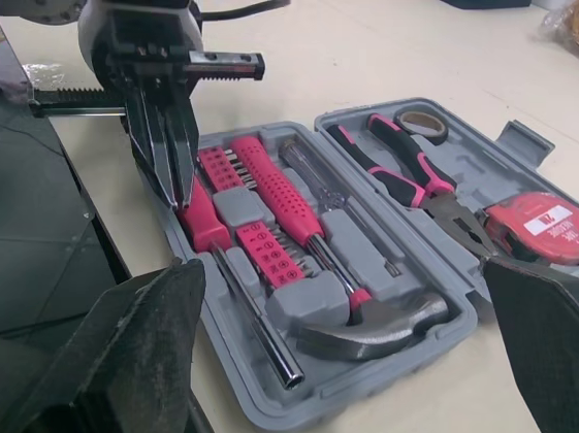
(1) In the horizontal range covered by the tape measure at [539, 227] and the pink-handled screwdriver at [201, 222], is the tape measure at [539, 227] at the right or left end?
Solution: Right
(2) Suppose the tape measure at [539, 227] got nudged directly away from the pink-handled screwdriver at [201, 222]. Would it move to the right or left in the image?
Solution: Right
